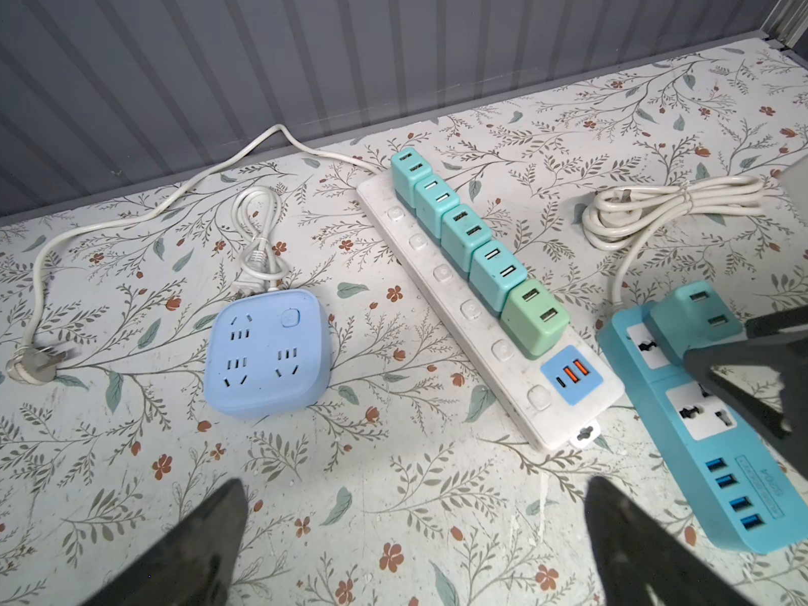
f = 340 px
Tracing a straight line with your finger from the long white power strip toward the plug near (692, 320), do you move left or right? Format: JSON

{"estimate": "right"}

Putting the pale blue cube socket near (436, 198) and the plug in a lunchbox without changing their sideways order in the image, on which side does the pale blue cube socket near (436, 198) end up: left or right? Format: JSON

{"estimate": "left"}

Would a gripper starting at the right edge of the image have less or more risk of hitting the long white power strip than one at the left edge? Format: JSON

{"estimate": "more"}

